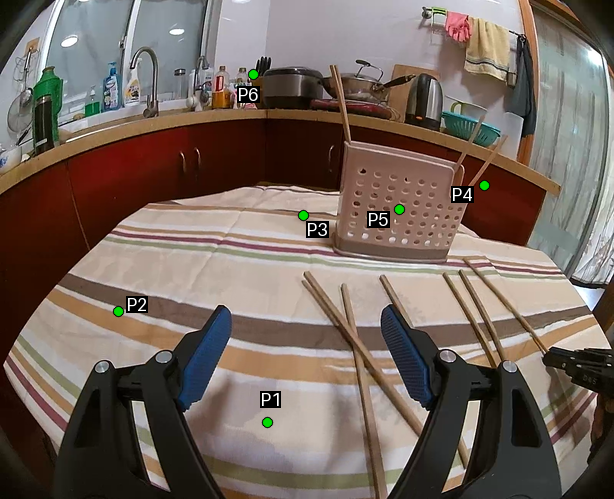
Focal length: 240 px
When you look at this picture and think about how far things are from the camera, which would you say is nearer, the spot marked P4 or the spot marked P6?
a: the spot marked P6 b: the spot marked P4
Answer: b: the spot marked P4
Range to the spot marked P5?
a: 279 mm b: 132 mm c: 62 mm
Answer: a: 279 mm
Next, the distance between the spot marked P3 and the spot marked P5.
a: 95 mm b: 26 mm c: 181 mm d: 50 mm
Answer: c: 181 mm
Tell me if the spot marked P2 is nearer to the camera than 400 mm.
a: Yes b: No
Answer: a: Yes
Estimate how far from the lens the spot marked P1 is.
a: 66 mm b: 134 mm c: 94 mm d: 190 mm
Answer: b: 134 mm
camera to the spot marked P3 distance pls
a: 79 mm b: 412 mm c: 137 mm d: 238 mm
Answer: b: 412 mm
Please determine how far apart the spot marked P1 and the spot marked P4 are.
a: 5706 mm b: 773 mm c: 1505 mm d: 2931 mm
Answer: b: 773 mm
